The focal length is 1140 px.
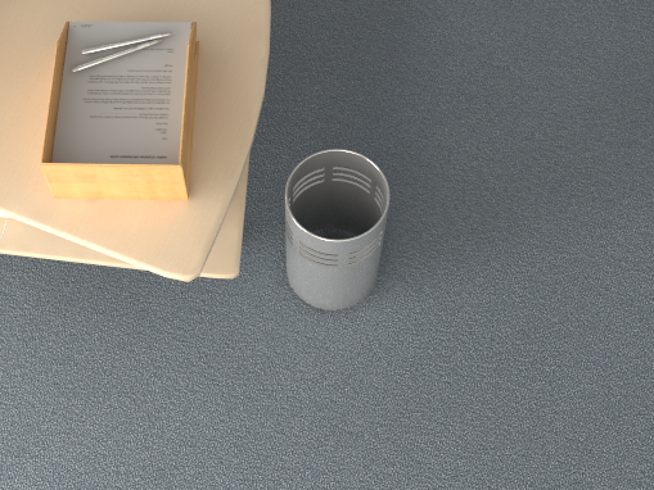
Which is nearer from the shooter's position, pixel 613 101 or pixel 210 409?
pixel 210 409

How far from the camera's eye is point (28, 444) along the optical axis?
95.4 inches

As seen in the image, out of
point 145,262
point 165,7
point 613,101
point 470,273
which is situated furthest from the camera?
point 613,101

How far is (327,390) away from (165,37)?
930 millimetres

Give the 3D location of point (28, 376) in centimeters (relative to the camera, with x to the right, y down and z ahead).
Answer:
(-66, 29, 249)

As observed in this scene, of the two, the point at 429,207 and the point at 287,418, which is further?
the point at 429,207

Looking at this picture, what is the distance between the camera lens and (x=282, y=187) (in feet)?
8.86

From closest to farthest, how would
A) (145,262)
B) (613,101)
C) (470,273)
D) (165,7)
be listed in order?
(145,262) < (165,7) < (470,273) < (613,101)

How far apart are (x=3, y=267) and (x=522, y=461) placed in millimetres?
1234

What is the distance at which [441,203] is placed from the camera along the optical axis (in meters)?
2.69

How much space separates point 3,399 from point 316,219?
2.65 ft

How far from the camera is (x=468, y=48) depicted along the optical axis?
2.88m

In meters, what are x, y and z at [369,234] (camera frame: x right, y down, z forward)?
(0.08, -0.02, 2.26)

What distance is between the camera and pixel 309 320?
8.40ft

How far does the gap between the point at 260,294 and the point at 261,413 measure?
280mm

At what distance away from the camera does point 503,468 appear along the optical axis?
2435 millimetres

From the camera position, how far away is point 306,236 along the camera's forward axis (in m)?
2.27

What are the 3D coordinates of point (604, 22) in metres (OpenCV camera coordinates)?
(0.69, -0.56, 2.91)

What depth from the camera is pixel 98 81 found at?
187 cm

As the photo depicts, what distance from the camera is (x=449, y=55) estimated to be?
2.86 m

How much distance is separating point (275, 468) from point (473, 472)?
1.36 feet

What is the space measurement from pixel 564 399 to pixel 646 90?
32.3 inches

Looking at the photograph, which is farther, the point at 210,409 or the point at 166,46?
the point at 210,409
